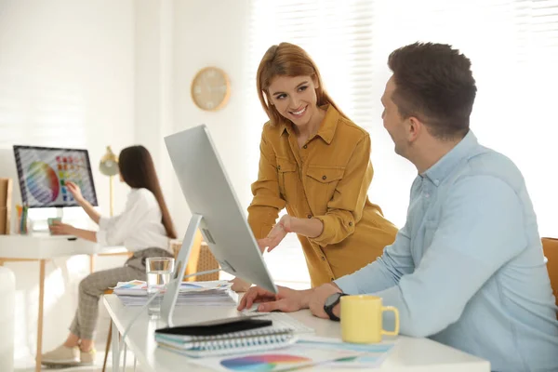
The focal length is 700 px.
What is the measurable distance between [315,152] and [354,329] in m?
1.17

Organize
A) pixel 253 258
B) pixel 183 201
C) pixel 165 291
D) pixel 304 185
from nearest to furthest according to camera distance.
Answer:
pixel 253 258
pixel 165 291
pixel 304 185
pixel 183 201

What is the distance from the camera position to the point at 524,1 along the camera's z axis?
454 centimetres

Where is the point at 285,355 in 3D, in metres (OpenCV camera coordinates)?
(0.01, 0.29, 1.20)

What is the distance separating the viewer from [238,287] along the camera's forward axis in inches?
79.6

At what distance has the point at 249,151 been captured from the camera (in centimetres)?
530

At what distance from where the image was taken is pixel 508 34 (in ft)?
15.0

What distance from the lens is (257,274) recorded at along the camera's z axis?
1.45 meters

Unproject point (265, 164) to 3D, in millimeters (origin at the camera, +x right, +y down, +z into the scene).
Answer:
(-48, -78, 2508)

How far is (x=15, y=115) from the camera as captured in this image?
4.50 metres

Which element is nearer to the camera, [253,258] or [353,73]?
[253,258]

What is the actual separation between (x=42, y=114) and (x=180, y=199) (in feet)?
4.25

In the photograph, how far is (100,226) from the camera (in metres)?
4.32

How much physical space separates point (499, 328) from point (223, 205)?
24.2 inches

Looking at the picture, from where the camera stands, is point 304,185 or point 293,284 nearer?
point 304,185

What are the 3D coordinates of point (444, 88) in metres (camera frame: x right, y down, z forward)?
(0.36, -0.21, 1.52)

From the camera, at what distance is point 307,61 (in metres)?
2.36

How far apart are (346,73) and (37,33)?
2.13 meters

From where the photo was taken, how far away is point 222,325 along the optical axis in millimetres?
1325

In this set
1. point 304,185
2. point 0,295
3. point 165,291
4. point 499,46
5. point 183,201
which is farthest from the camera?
point 183,201

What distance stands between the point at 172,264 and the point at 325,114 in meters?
0.93

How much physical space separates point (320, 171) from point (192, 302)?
76cm

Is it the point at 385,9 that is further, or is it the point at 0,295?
the point at 385,9
